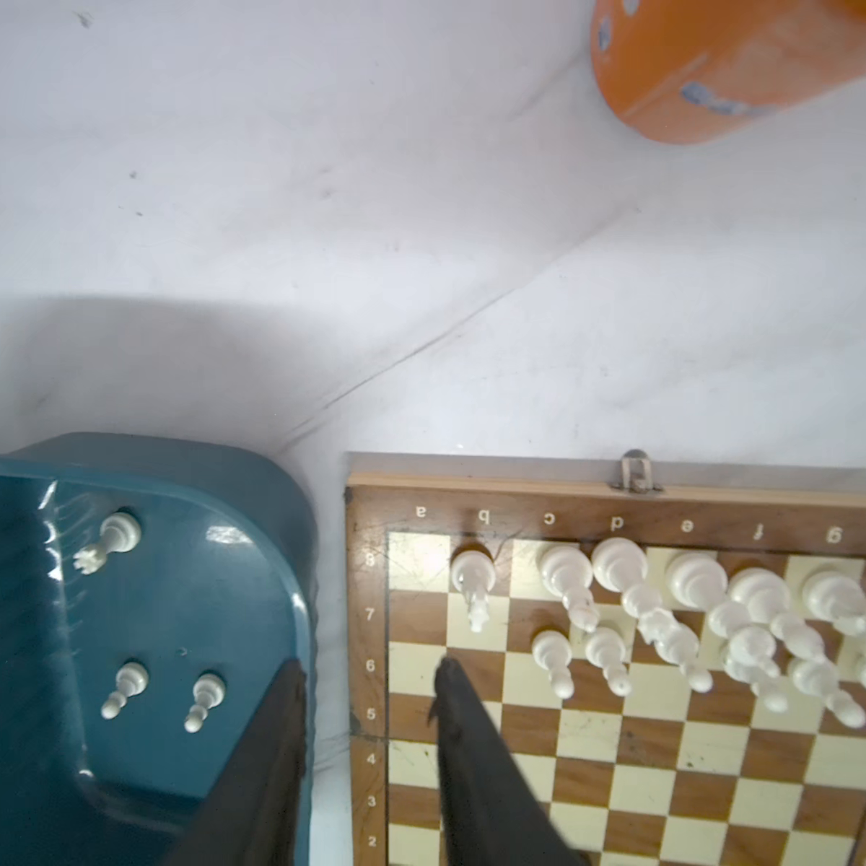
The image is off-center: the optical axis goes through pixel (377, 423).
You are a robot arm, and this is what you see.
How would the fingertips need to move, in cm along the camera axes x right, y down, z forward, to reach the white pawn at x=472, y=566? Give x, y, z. 4.4, 0.9, 10.2
